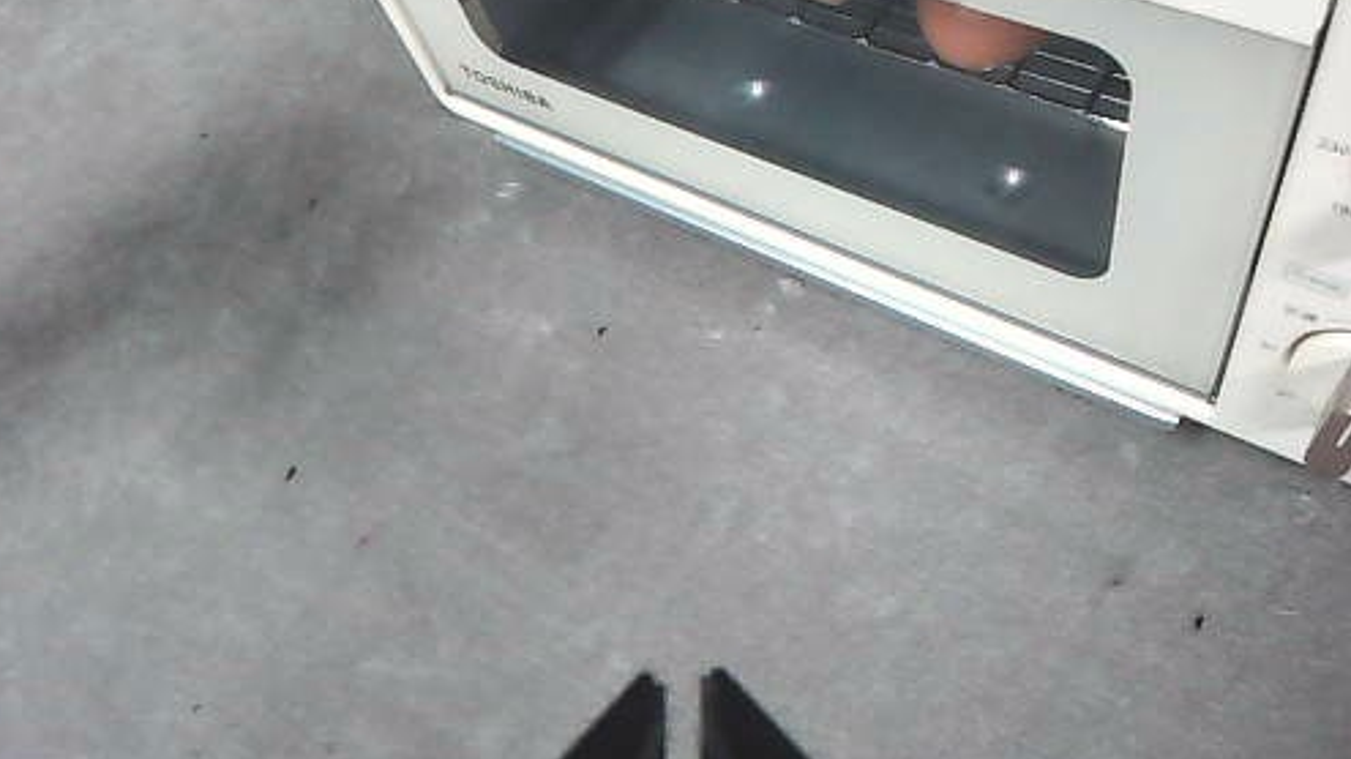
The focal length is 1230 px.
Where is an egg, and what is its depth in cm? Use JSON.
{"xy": [975, 31], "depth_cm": 28.1}
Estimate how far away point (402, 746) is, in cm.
38.7
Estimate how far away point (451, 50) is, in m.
0.440
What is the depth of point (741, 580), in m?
0.387
